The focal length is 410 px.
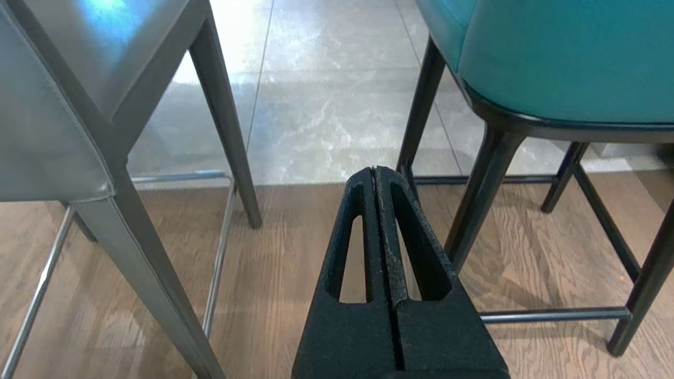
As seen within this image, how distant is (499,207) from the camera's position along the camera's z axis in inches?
40.88

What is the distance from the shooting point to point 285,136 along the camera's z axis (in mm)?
1257

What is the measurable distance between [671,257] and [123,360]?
96.4 centimetres

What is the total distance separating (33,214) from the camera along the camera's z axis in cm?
103.1

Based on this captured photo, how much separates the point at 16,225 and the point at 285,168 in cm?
68.7

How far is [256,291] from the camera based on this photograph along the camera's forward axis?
34.65 inches

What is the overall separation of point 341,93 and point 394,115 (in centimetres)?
22.0

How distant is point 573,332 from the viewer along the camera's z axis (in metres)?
0.799

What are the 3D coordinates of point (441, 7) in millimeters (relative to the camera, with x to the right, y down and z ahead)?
(117, -203, 448)

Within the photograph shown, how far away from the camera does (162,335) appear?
81.1cm

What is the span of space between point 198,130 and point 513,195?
95.1cm

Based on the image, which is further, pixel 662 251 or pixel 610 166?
pixel 610 166

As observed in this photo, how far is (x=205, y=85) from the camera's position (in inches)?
29.10

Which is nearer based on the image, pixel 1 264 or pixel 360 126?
pixel 1 264

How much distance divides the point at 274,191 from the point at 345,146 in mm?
269

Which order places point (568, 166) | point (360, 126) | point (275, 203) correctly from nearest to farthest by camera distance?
point (568, 166) < point (275, 203) < point (360, 126)

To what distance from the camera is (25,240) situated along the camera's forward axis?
975mm

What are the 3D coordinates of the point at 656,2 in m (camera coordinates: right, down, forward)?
(0.220, -0.129, 0.273)

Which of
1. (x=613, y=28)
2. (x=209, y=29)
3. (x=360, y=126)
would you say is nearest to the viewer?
(x=613, y=28)

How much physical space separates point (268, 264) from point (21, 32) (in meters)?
0.732

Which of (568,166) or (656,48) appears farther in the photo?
(568,166)

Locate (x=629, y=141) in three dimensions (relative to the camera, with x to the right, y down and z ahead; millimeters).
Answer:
(294, -48, 397)

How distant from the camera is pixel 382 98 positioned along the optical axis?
1.401 m
